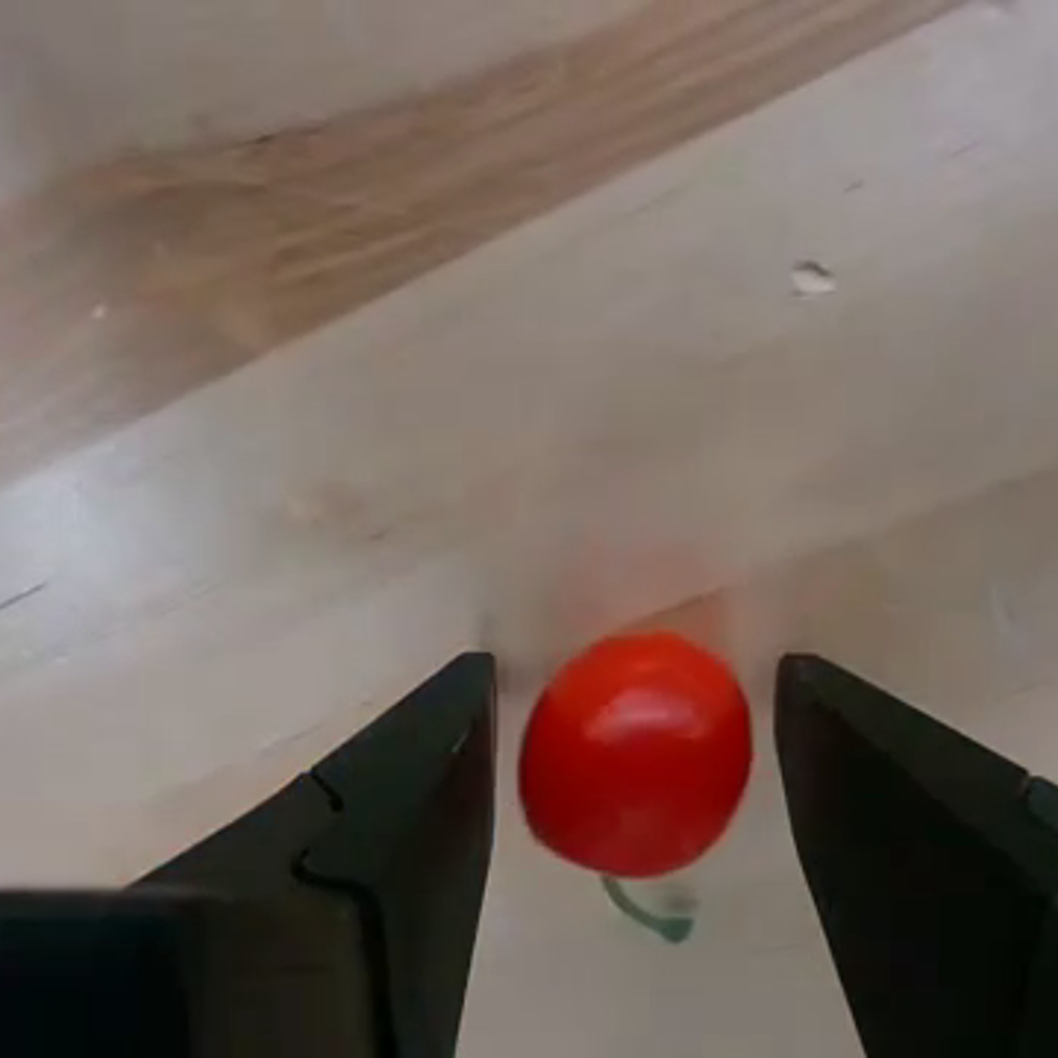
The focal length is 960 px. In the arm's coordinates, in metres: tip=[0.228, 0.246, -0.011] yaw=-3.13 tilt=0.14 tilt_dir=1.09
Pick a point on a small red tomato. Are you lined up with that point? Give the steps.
Small red tomato: at (636, 745)
Where the gripper would land: (655, 704)
Error right in the picture ≈ -0.002 m
Error up in the picture ≈ 0.006 m (as if seen from straight overhead; perspective puts the point's pixel below the landing spot)
Picture right, in the arm's axes = (cos(yaw), sin(yaw)) = (cos(-3.13), sin(-3.13)) = (-1.000, -0.012)
Picture up, in the arm's axes = (-sin(yaw), cos(yaw)) = (0.012, -1.000)
Move = error right · picture right + error up · picture up = -0.002 · (-1.000, -0.012) + 0.006 · (0.012, -1.000) = (0.002, -0.006) m
New position = tip + move = (0.228, 0.246) + (0.002, -0.006) = (0.230, 0.240) m
Length of the move = √(0.002² + (-0.006)²) = 0.006 m
Lined up (within 0.02 m)? 0.006 < 0.02, so yes
